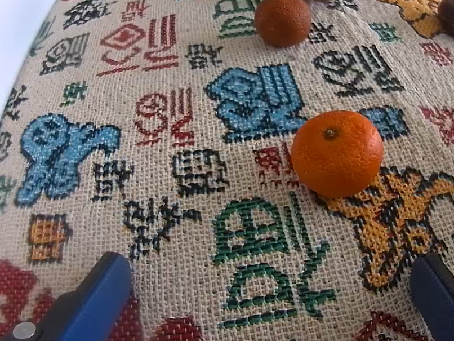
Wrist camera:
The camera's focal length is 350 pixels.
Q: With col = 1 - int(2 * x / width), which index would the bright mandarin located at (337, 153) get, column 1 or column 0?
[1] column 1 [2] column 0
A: [2]
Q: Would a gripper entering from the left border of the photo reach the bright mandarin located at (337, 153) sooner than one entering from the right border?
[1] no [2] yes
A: [1]
